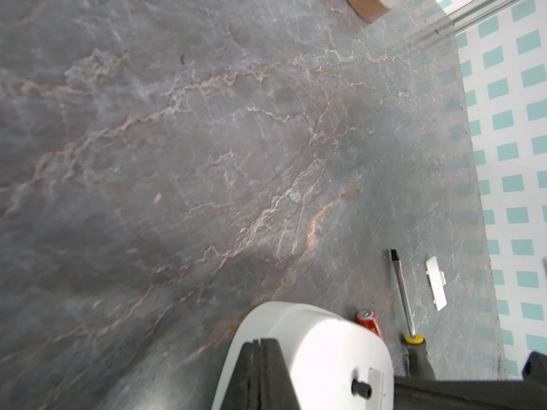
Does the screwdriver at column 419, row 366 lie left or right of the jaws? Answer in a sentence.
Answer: Aligning the TCP with the screwdriver at column 419, row 366 requires a shift to the right.
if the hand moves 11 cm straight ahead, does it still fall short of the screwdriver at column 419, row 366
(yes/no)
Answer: no
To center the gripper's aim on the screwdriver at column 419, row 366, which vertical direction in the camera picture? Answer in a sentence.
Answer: Judging by the wrist camera, the tool tip reaches alignment with the screwdriver at column 419, row 366 by moving down.
